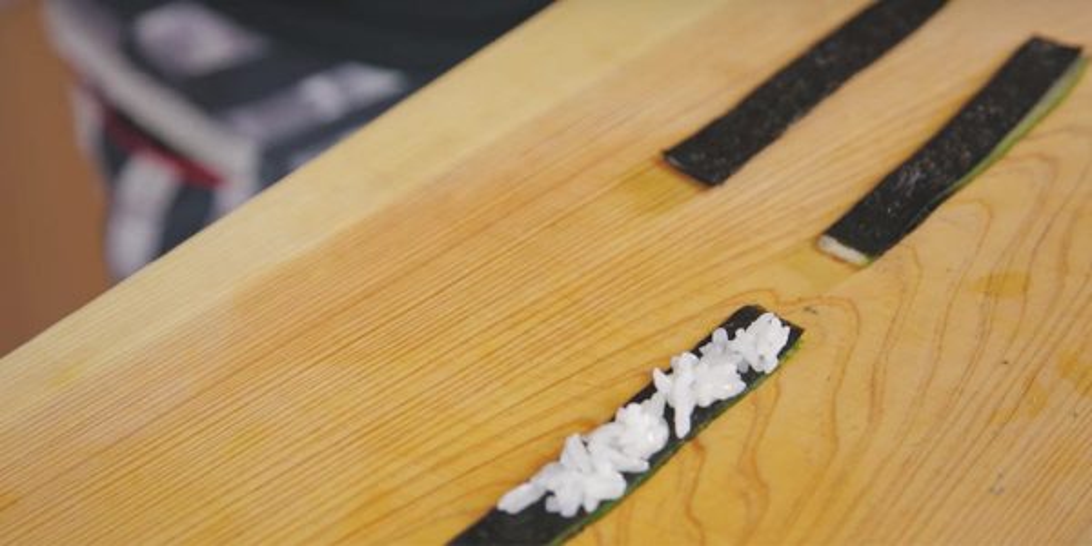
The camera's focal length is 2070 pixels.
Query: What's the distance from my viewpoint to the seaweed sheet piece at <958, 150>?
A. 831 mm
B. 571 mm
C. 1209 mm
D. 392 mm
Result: B
